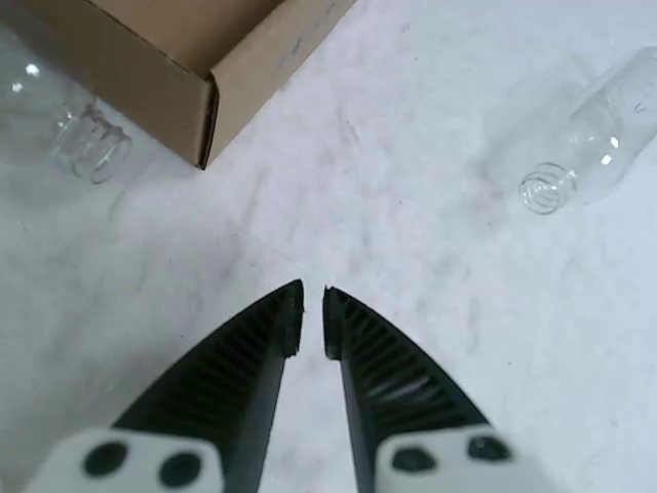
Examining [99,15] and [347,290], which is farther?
[347,290]

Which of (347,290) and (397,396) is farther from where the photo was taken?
(347,290)

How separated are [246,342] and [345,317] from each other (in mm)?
27

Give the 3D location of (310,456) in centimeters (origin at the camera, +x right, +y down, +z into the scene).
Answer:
(-0.9, 7.0, 15.6)

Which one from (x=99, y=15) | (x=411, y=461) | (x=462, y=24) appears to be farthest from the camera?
(x=462, y=24)

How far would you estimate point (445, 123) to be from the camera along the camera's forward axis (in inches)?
8.76

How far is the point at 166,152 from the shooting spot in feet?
0.560

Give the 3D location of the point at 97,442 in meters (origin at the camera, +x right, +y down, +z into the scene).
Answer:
(-0.038, 0.031, 0.073)

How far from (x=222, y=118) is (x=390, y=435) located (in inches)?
4.33

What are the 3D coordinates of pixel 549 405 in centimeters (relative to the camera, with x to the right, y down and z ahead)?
(8.9, 6.6, 19.3)

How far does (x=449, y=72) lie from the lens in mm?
234

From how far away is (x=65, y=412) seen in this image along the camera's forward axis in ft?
0.449

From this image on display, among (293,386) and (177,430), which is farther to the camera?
(293,386)

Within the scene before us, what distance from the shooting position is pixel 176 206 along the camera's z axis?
0.166 metres

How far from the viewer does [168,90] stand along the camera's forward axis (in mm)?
138

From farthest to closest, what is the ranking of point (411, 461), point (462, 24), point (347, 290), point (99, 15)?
point (462, 24), point (347, 290), point (99, 15), point (411, 461)

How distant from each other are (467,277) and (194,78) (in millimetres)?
134

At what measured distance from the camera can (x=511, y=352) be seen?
0.195 meters

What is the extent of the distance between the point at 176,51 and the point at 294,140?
57 mm

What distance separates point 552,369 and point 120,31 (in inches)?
7.94

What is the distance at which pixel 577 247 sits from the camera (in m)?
0.226

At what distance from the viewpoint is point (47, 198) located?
0.153m

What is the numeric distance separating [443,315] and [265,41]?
0.122 meters
